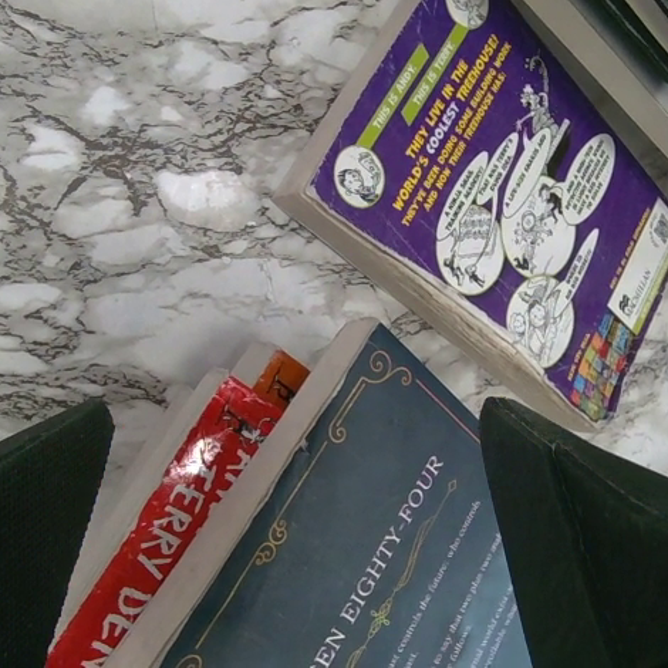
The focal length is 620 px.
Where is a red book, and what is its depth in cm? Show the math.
Position in the image: (236, 419)
Edges: (137, 517), (184, 550)
Apparent span = √((184 − 137)² + (550 − 517)²) = 57 px
Actual span ≈ 1.7 cm
Distance from the camera = focal length × actual span ÷ apparent span = 620 × 1.7 ÷ 57 = 18.5 cm
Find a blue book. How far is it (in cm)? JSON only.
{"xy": [361, 582], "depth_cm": 18.6}
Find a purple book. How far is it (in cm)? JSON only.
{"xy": [479, 171], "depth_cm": 26.0}
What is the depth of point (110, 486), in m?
0.232
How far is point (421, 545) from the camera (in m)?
0.198
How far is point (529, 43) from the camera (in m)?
0.268
